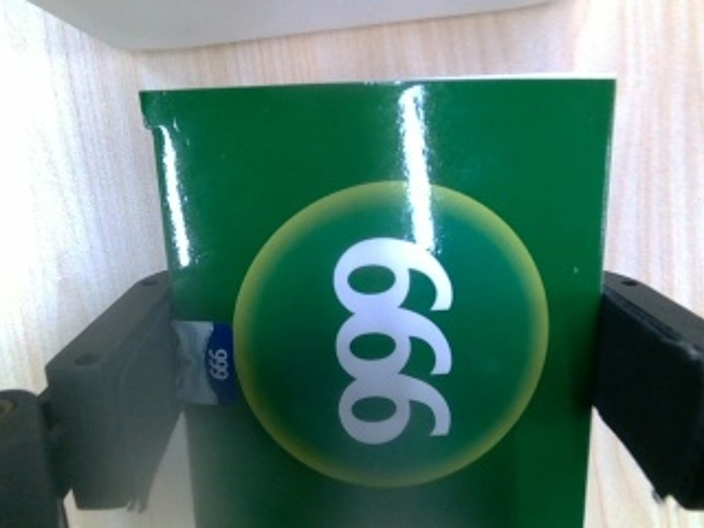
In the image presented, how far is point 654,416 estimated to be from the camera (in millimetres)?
72

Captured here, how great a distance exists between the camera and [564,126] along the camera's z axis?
75 millimetres

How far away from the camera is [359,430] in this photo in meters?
0.08

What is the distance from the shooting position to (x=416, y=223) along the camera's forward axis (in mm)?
77

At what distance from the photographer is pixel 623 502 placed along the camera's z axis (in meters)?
0.18

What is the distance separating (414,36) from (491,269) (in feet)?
0.34

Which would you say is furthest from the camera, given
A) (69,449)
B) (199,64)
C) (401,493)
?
(199,64)

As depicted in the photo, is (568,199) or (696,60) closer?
(568,199)

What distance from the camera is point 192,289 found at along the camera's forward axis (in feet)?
0.27

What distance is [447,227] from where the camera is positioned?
0.252ft

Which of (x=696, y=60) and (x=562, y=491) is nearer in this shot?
(x=562, y=491)

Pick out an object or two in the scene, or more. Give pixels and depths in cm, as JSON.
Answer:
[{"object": "green box", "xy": [392, 331], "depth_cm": 7.9}]

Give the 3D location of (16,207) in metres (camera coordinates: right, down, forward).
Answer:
(-0.113, -0.019, 0.157)

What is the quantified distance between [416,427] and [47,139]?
0.15 meters

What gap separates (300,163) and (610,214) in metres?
0.13

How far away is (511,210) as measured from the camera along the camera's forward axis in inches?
3.02

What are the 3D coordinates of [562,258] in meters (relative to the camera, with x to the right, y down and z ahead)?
(0.034, -0.001, 0.079)
